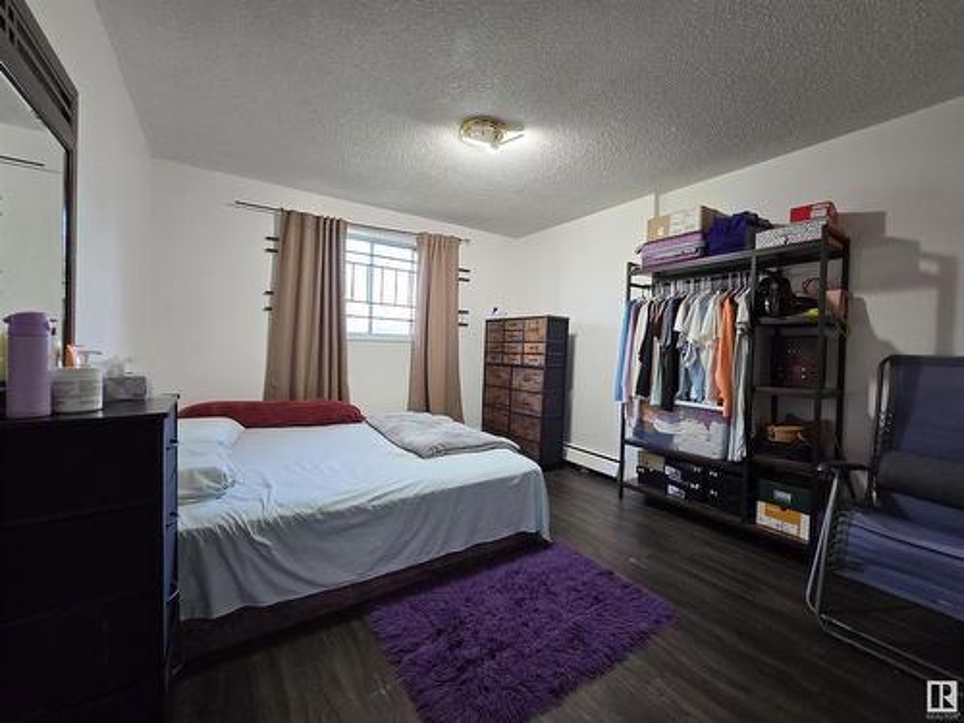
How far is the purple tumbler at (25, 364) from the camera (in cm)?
90.4
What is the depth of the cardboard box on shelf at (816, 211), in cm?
229.1
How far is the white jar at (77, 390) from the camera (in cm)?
97.4
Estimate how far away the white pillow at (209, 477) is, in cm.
159.0
